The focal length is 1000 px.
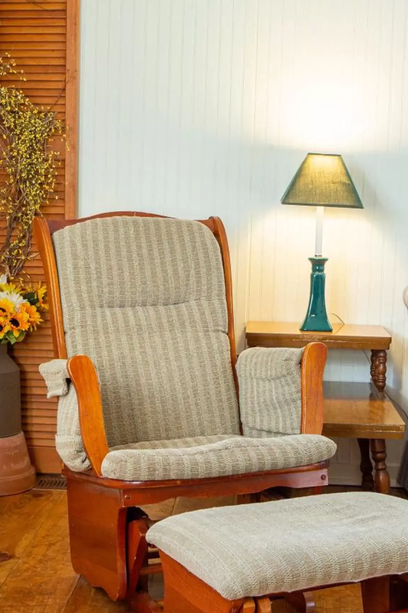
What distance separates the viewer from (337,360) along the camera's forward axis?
12.4 ft

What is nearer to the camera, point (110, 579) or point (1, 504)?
point (110, 579)

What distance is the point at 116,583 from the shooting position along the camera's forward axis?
2.53 metres

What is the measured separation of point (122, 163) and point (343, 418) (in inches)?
50.8

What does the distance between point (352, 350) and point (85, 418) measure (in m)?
1.48

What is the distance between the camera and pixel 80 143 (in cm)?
373

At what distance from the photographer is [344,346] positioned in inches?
134

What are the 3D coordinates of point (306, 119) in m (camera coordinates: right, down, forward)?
(0.38, -0.69, 3.69)

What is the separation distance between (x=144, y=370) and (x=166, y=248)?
1.29 feet

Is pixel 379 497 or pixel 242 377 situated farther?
pixel 242 377

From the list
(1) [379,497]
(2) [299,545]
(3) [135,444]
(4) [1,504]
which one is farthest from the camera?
(4) [1,504]

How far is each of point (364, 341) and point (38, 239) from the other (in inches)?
46.1

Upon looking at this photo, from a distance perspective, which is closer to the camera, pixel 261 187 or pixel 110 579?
pixel 110 579

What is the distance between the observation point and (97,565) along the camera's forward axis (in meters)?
2.61

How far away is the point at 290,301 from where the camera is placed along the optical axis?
376cm

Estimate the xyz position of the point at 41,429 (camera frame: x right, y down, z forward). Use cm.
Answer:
(-61, 46, 378)

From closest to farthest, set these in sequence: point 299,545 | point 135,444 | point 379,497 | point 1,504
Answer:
point 299,545
point 379,497
point 135,444
point 1,504

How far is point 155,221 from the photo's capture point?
3.09m

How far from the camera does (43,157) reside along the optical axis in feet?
12.0

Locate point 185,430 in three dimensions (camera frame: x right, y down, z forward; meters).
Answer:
(-0.05, 0.36, 2.92)

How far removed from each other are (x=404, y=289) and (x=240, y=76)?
99 cm

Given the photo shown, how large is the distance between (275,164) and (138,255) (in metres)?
0.91

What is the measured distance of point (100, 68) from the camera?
3.71m
